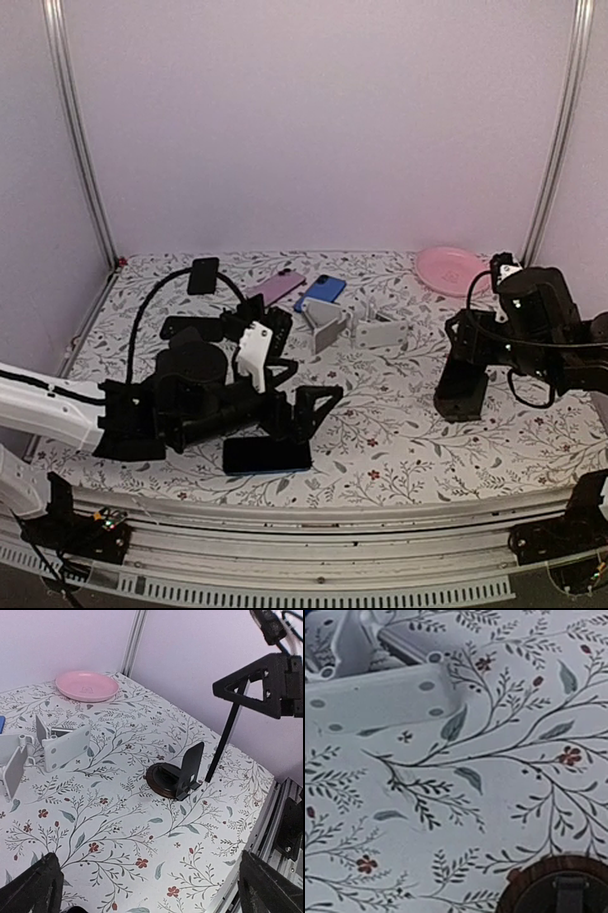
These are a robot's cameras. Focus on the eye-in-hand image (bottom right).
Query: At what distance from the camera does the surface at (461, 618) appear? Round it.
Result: 42 cm
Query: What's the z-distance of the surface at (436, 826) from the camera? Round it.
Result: 34 cm
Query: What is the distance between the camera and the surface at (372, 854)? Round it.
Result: 34 cm
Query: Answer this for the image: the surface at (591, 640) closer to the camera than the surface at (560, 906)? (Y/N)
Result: N
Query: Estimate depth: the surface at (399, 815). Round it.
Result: 35 cm
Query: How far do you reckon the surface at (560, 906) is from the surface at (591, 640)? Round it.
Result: 22 cm
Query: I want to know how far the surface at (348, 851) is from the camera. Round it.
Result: 34 cm
